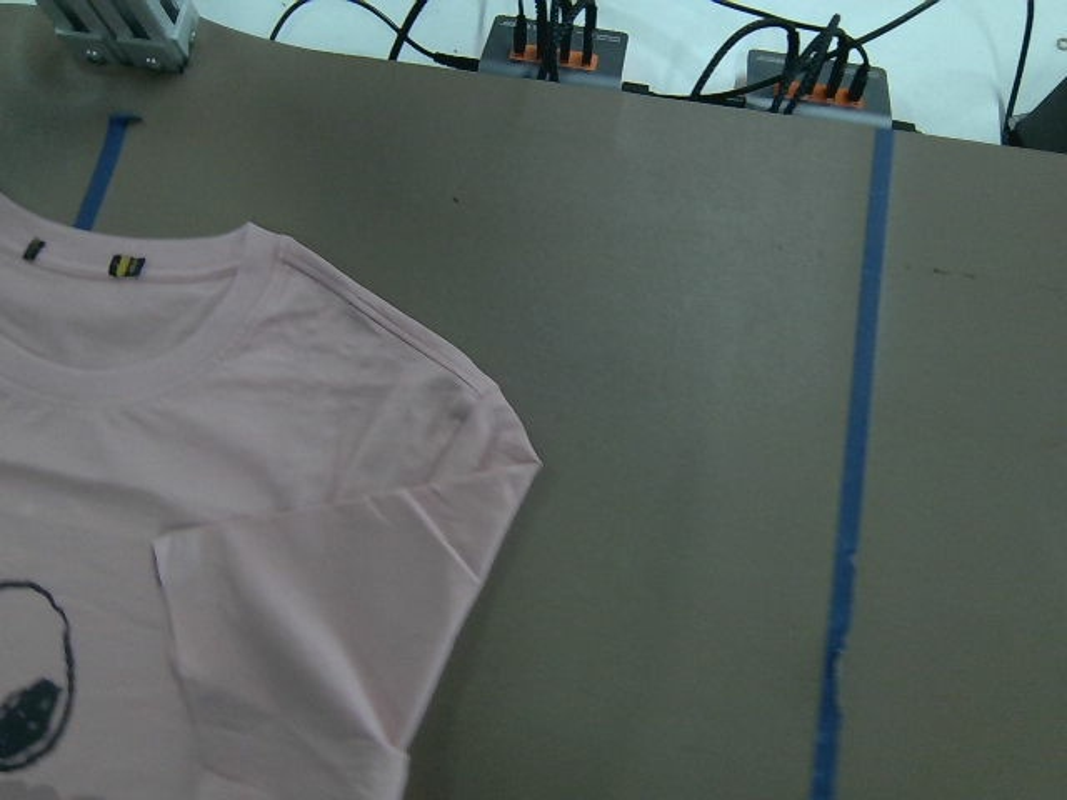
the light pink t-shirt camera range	359 millimetres
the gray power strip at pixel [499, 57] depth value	518 millimetres
